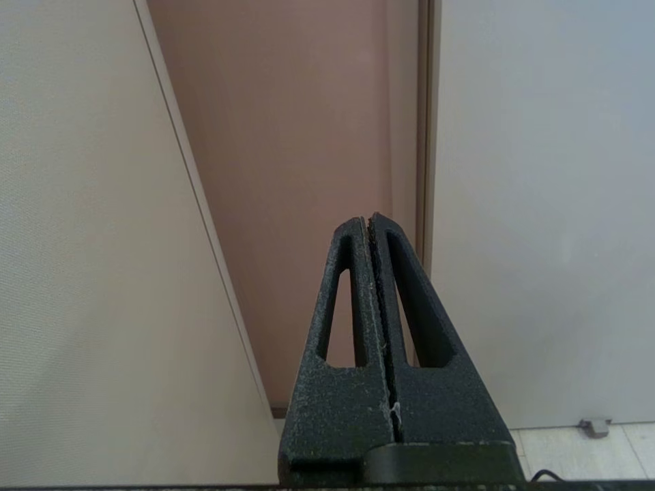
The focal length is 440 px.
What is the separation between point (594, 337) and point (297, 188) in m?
0.519

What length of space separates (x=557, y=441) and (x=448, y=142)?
624 mm

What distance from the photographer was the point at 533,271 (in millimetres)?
622

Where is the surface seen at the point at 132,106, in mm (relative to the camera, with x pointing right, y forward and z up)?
(-168, 382, 120)

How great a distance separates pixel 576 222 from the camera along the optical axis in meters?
0.572

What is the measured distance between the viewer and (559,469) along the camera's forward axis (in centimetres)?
76.7

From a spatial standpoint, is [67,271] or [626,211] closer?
[67,271]

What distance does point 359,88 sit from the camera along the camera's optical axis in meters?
0.554

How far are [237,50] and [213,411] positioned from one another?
426 mm

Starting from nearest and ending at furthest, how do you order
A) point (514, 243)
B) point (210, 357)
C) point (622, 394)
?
point (210, 357), point (514, 243), point (622, 394)

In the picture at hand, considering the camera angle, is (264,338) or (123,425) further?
(264,338)

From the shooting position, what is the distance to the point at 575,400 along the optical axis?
2.561ft

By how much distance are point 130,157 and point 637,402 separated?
2.919 ft

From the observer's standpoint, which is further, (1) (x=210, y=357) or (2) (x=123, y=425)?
(1) (x=210, y=357)

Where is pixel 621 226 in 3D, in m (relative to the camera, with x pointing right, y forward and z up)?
(0.381, 0.571, 0.024)

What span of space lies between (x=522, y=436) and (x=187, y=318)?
69.9 centimetres

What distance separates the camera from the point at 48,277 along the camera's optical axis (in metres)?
0.276

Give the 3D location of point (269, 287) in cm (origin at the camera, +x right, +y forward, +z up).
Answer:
(-9.9, 75.4, -7.1)

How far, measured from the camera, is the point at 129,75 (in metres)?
0.381

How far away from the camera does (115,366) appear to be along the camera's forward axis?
0.335m

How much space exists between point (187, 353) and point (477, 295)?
420mm

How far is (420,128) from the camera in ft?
1.806

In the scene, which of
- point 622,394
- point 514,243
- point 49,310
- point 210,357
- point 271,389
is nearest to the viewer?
point 49,310
